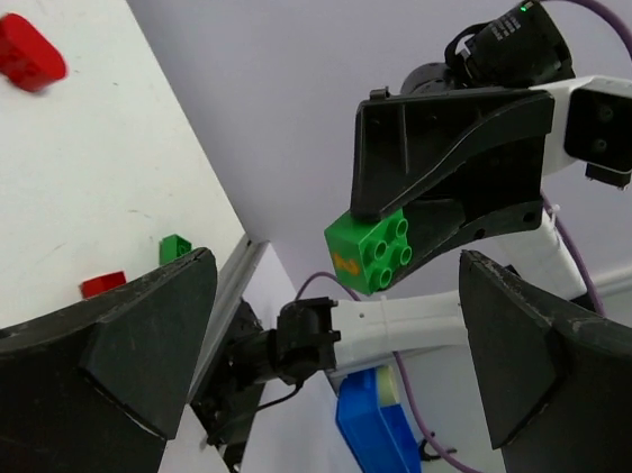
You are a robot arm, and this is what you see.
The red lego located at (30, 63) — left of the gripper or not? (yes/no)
Yes
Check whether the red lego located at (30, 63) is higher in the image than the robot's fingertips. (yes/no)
Yes
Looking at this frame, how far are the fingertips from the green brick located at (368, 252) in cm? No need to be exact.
About 4 cm
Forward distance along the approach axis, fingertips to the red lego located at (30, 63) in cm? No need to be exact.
About 25 cm
